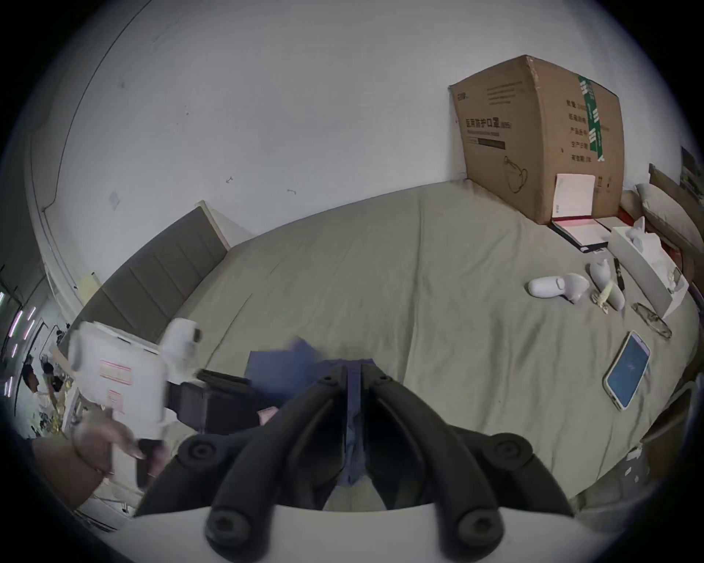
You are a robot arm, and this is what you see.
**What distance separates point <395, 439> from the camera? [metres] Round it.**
0.06

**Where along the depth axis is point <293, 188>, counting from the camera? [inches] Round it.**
40

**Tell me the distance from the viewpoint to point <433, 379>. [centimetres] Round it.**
26

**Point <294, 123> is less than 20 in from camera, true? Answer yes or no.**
No.

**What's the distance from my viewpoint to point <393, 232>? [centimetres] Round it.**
63

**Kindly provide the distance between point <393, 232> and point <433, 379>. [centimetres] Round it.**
47

